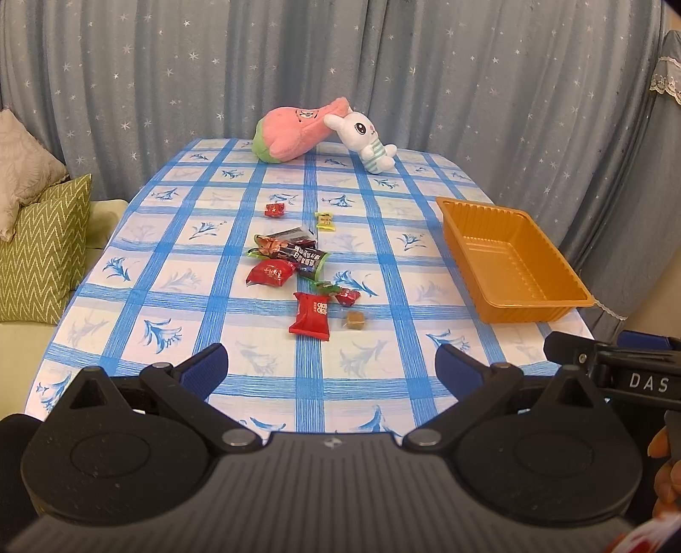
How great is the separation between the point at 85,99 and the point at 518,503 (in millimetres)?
1284

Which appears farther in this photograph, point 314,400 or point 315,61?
point 315,61

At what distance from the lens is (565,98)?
0.83 m

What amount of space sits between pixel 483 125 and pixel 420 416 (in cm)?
97.7

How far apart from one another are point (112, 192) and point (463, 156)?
1.31 meters

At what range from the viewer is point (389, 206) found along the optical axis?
24.22 inches

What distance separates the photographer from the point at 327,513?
0.133ft

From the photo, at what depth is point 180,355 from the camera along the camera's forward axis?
0.32 meters

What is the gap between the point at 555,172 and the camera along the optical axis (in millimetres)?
1013

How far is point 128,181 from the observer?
928 mm

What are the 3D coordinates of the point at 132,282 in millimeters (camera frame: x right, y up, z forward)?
(-281, -19, 385)

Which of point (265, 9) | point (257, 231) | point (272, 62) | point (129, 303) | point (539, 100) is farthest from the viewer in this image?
point (539, 100)

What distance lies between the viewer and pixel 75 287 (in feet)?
2.40

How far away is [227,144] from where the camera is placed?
2.677 ft

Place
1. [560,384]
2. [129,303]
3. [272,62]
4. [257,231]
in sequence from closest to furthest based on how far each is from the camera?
[560,384] → [129,303] → [257,231] → [272,62]

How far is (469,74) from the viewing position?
0.81 metres

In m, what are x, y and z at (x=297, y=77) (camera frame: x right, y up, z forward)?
(-0.107, 0.597, 0.858)

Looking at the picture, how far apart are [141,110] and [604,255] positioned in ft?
6.11

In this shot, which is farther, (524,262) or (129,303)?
(524,262)

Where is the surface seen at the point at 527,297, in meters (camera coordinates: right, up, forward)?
(0.322, -0.047, 0.453)

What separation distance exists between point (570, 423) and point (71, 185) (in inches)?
46.64

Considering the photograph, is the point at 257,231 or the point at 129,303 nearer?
the point at 129,303

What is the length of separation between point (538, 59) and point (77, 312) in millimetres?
1404
